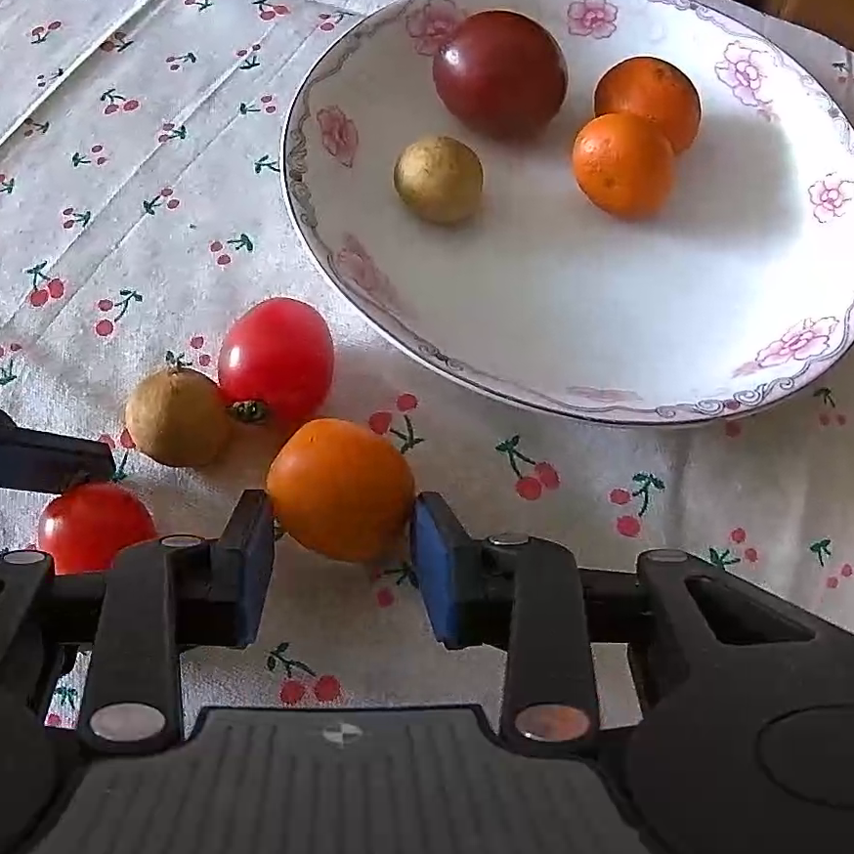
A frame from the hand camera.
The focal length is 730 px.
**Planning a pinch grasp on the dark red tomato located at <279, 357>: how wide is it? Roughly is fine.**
0.03 m

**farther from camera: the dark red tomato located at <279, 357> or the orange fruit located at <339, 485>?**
The dark red tomato

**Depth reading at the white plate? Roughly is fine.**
0.19 m

